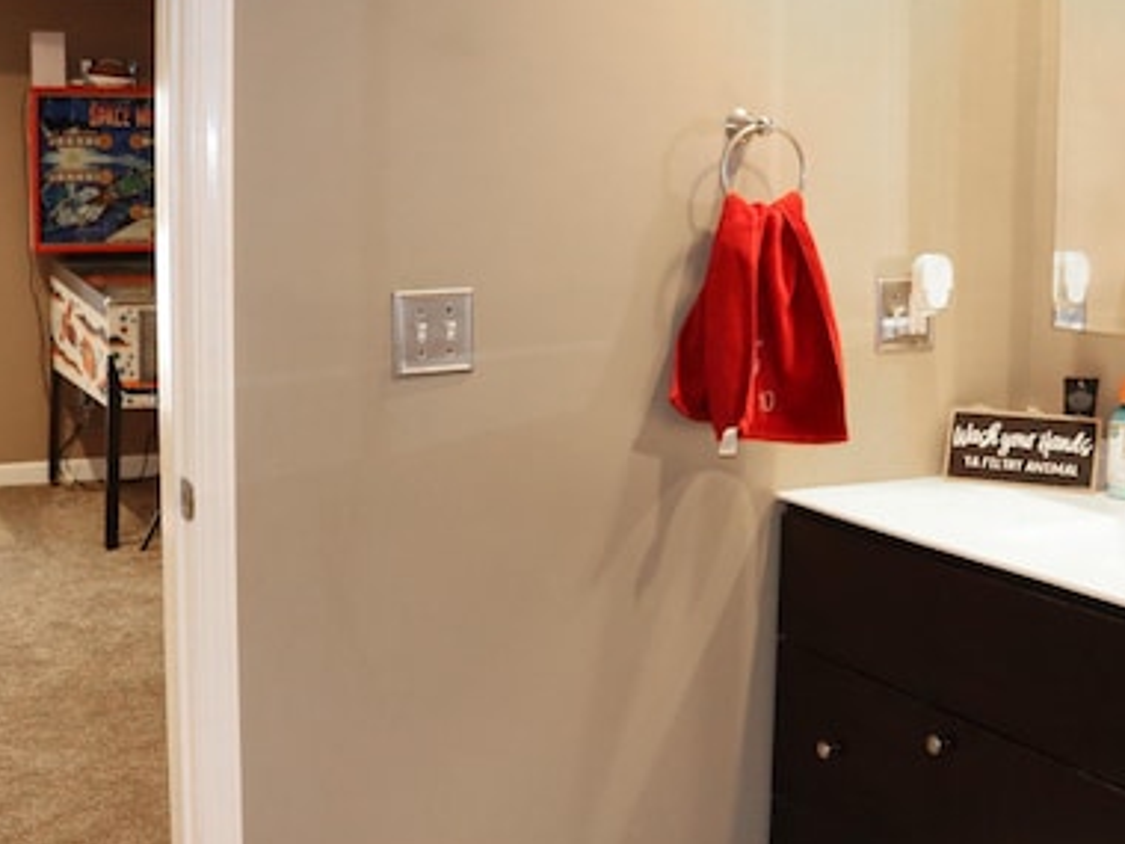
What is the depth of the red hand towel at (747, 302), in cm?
243.2
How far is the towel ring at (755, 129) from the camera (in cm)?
250.8
